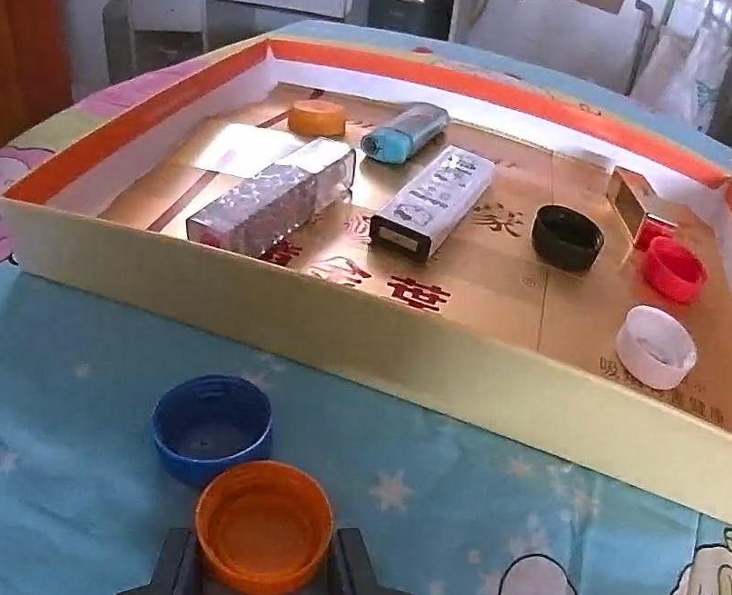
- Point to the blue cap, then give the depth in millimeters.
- (212, 429), 137 millimeters
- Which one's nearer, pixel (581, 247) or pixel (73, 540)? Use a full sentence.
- Of pixel (581, 247) and pixel (73, 540), the lower depth value goes to pixel (73, 540).
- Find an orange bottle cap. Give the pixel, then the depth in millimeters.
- (263, 526), 114 millimeters
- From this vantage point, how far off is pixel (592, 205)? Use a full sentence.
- The distance between the lens and pixel (592, 205) is 265 millimeters.
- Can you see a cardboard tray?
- Yes
